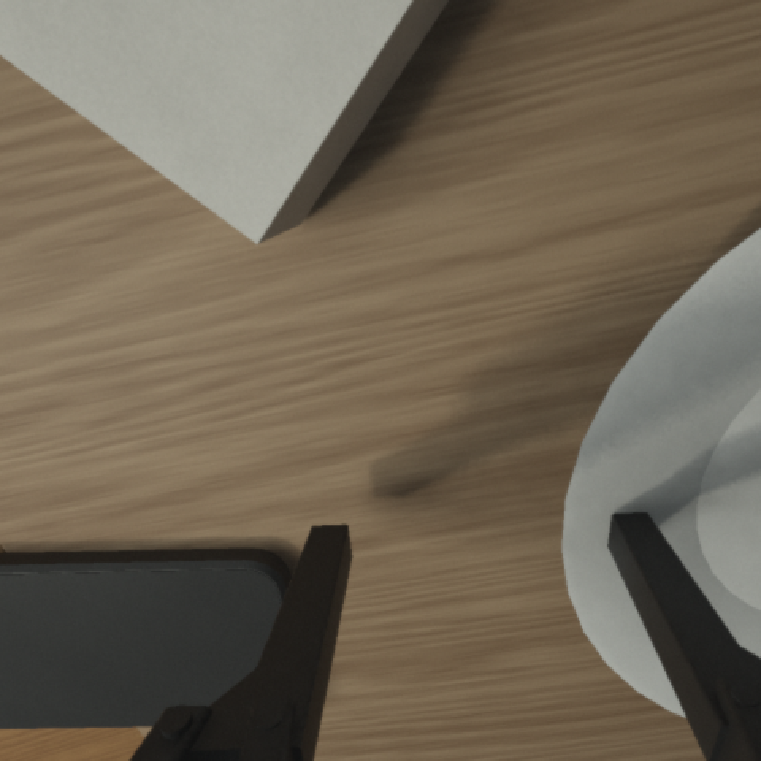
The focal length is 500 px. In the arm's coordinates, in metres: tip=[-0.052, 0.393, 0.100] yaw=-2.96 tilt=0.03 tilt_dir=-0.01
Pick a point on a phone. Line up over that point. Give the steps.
Phone: pixel (99, 633)
Going straight down, the gripper lands at: (477, 499)
Offset right in the picture ~ -0.117 m
Offset up in the picture ~ -0.041 m
Picture right, in the arm's axes = (cos(yaw), sin(yaw)) = (cos(-2.96), sin(-2.96)) = (-0.984, -0.181)
Picture up, in the arm's axes = (-sin(yaw), cos(yaw)) = (0.181, -0.984)
Move = offset right * picture right + offset up * picture up = -0.117 * (-0.984, -0.181) + (-0.041) * (0.181, -0.984) = (0.108, 0.062) m
Goal = tip + move = (-0.052, 0.393) + (0.108, 0.062) = (0.056, 0.455) m
Distance to move = sqrt(0.108**2 + 0.062**2) = 0.125 m
Lined up before moving (within 0.02 m)? 0.125 >= 0.02, so no
